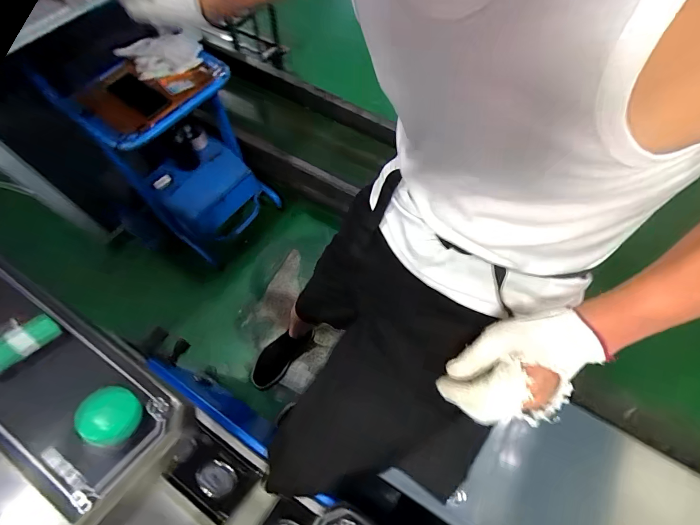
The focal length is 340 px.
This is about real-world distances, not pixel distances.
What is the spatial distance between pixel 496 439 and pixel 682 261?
1.146ft

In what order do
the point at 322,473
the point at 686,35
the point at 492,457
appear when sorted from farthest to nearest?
the point at 492,457
the point at 322,473
the point at 686,35

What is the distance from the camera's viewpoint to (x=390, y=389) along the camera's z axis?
44.5cm

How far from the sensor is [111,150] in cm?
103.8

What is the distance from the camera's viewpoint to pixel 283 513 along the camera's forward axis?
494 millimetres

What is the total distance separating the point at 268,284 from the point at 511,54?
52.24 inches

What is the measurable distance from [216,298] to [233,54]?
1.15 metres

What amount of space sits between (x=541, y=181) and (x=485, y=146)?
4.7 cm

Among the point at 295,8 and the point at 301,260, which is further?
the point at 295,8

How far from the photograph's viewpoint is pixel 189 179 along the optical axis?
4.345ft

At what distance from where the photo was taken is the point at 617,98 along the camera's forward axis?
0.16 metres

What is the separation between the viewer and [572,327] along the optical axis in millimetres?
347

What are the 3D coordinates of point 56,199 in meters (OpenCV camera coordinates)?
(-1.150, -0.245, 1.351)

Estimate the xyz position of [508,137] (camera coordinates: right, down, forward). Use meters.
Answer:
(0.103, -0.081, 0.224)

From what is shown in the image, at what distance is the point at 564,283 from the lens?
1.362 feet

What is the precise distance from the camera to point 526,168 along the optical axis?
0.24m

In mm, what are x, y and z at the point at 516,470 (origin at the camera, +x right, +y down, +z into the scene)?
(240, 300, 498)

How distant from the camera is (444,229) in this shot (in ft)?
1.33

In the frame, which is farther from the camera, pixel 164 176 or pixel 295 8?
pixel 295 8

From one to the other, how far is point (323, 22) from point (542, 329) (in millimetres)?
2426

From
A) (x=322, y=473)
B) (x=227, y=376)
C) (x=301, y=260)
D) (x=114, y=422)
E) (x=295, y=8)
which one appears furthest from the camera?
(x=295, y=8)

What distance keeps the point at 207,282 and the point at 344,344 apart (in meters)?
1.04
